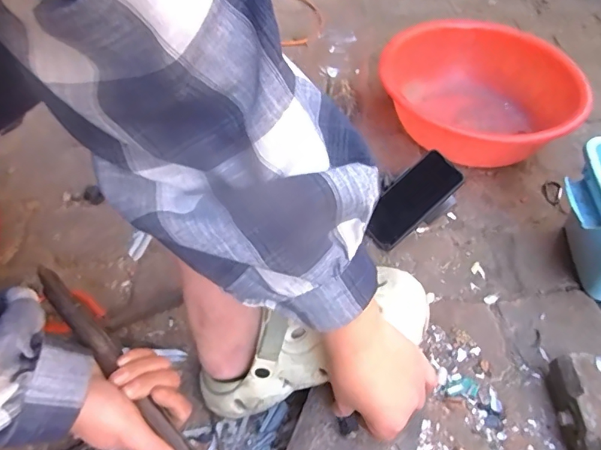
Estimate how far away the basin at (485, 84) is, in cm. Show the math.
Edge pixels: (383, 87), (591, 88)
Actual span ≈ 39.2 cm
Apparent span = sqrt((591 - 383)^2 + (88 - 87)^2) = 208 px
Focal length ≈ 480 px
Depth = focal length * actual span / apparent span = 480 * 39.2 / 208 = 90.5 cm
